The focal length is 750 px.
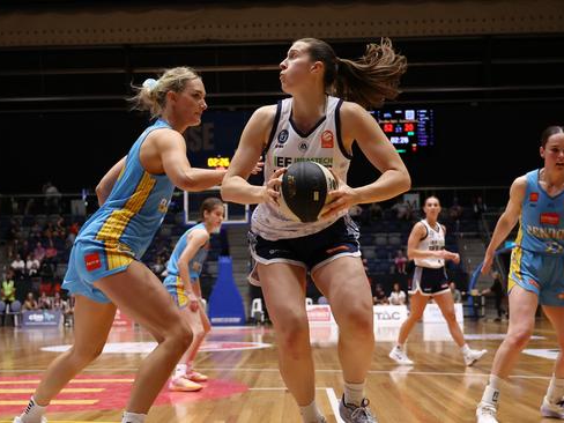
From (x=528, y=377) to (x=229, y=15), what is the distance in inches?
710

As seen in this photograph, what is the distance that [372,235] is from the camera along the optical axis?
23.4 meters

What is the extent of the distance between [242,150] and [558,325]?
2.70 metres

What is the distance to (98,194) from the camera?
4658mm

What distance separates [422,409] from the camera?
18.2 feet

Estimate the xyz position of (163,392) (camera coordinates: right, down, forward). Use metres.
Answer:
(-1.08, 1.64, 6.85)

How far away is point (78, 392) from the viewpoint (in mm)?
6674

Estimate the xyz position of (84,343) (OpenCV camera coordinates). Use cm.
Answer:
(-107, 72, 411)

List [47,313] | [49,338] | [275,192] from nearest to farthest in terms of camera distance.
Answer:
[275,192]
[49,338]
[47,313]

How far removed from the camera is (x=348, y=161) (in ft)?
12.5

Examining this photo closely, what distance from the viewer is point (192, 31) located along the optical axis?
924 inches

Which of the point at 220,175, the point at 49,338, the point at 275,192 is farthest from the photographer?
the point at 49,338

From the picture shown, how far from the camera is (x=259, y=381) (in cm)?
735

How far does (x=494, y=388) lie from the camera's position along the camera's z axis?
4.88 meters

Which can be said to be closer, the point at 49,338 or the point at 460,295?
the point at 49,338

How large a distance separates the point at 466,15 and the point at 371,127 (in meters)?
20.4

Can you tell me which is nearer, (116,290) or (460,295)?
(116,290)

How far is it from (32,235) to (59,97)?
5.17m

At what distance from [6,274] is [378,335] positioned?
12549 mm

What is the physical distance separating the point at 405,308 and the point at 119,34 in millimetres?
12428

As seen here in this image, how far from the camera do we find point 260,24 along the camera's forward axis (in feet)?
76.2

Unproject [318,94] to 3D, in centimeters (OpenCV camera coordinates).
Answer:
(19, -60, 381)
